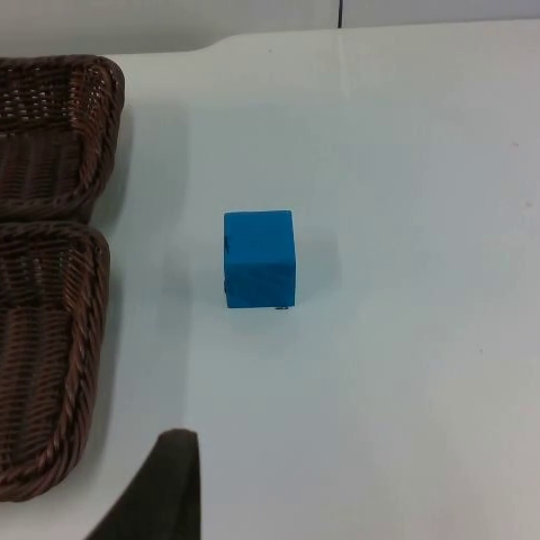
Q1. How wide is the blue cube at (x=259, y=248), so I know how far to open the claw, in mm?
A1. approximately 47 mm

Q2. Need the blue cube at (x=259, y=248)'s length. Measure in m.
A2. approximately 0.066 m

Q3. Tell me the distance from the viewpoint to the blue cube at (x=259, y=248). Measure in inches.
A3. approximately 18.1 in

